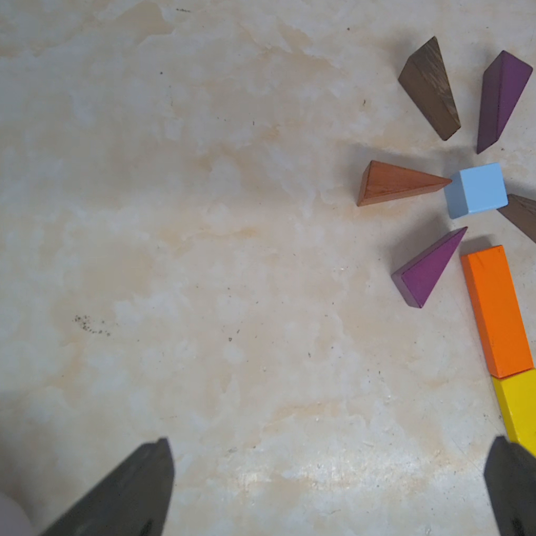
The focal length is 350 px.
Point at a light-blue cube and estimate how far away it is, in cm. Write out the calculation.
Position in the image: (477, 190)
Edges: (469, 168), (480, 211)
Apparent size = sqrt((480 - 469)^2 + (211 - 168)^2) = 44 px
Real size ≈ 2.9 cm
Depth = focal length * real size / apparent size = 350 * 2.9 / 44 = 23.1 cm
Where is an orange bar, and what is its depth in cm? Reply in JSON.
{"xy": [497, 309], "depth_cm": 26.0}
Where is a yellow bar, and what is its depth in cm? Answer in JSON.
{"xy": [526, 423], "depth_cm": 25.9}
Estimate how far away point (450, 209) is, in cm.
26.8
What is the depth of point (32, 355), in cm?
24.7
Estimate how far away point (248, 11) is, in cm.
26.8
